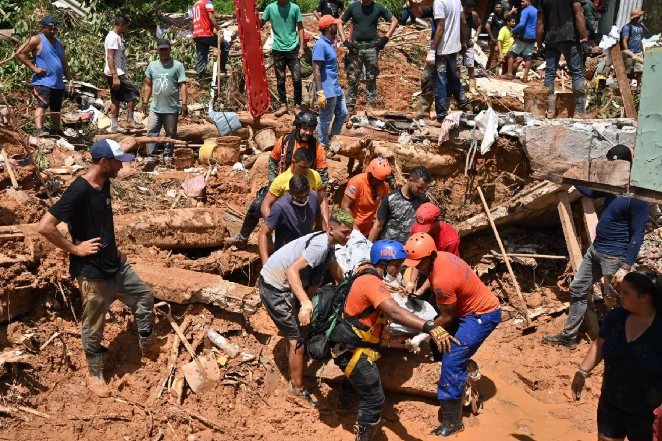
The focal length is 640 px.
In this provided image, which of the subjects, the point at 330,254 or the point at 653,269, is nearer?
the point at 330,254

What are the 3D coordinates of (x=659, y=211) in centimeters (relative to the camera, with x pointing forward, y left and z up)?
(826, -423, 12)

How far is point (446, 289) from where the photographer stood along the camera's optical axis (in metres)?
5.43

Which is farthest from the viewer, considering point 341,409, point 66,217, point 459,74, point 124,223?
point 459,74

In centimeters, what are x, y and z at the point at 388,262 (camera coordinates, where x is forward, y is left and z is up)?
(520, -46, -34)

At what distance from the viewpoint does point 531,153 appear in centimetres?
816

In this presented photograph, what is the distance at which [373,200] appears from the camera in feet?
23.7

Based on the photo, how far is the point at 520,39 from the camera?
14305 millimetres

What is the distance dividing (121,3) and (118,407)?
11.3 m

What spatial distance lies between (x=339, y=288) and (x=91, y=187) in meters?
2.22

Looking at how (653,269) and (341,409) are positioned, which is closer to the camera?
(341,409)

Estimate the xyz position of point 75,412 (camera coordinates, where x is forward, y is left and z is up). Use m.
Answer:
(5.61, 2.23, -1.69)

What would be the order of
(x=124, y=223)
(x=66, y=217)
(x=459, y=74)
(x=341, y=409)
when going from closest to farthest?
(x=66, y=217)
(x=341, y=409)
(x=124, y=223)
(x=459, y=74)

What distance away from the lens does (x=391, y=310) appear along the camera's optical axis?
488cm

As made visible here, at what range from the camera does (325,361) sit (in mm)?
6375

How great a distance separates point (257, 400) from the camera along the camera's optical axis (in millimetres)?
6188

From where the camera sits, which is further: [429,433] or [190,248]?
[190,248]

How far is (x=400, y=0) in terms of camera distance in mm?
17203

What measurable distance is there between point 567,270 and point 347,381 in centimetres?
358

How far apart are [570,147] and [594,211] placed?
0.86 meters

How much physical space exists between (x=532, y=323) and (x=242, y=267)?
11.8ft

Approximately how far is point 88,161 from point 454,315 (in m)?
6.52

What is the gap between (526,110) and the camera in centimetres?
913
